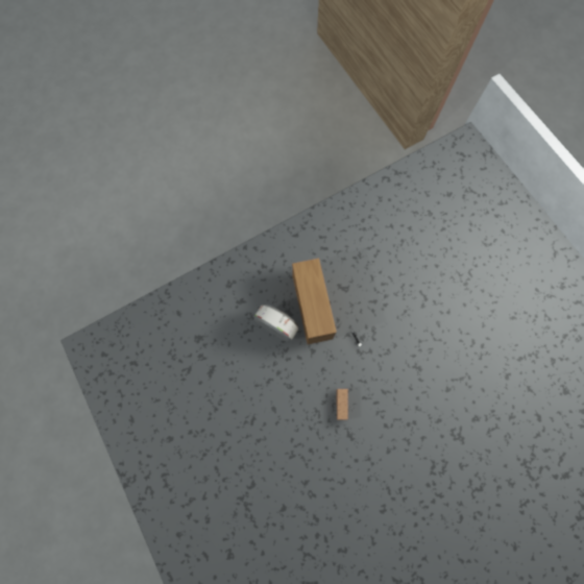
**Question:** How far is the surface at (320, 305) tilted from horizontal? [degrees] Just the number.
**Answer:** 0

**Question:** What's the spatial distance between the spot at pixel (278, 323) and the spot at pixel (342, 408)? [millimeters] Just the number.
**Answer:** 200

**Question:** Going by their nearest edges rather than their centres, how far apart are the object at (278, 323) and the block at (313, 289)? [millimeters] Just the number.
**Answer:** 12

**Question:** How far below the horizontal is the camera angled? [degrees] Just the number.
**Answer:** 74

